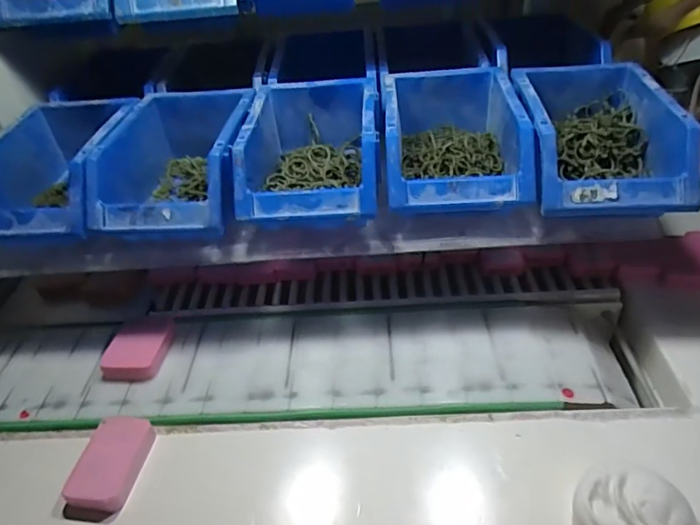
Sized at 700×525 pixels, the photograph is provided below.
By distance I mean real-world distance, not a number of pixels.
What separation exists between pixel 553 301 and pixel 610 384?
107 mm

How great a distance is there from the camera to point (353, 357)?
482mm

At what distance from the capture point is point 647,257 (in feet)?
1.757

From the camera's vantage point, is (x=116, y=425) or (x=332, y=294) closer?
(x=116, y=425)

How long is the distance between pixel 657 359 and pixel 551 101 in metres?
0.271

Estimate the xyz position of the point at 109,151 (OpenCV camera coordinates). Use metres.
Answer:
(-0.218, -0.101, 0.467)

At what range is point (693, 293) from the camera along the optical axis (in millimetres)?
523

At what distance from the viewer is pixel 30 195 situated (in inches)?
21.29

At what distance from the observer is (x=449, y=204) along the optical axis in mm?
438

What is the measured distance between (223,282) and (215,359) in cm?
11.9

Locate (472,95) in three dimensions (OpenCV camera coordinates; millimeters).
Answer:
(129, -177, 543)

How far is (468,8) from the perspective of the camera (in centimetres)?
72.4

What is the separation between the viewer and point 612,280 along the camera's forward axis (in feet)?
1.778

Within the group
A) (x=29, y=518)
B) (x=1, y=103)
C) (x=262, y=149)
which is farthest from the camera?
(x=1, y=103)

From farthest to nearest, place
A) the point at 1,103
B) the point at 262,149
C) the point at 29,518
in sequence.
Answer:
the point at 1,103, the point at 262,149, the point at 29,518

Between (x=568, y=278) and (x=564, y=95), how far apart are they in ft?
0.624

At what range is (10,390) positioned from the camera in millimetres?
487

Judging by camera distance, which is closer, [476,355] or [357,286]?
[476,355]

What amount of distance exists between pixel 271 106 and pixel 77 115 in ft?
0.700

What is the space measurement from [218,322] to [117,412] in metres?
0.125

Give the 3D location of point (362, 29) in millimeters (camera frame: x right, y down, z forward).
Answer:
(16, -300, 664)

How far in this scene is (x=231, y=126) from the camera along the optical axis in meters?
0.473

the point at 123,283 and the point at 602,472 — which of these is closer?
the point at 602,472
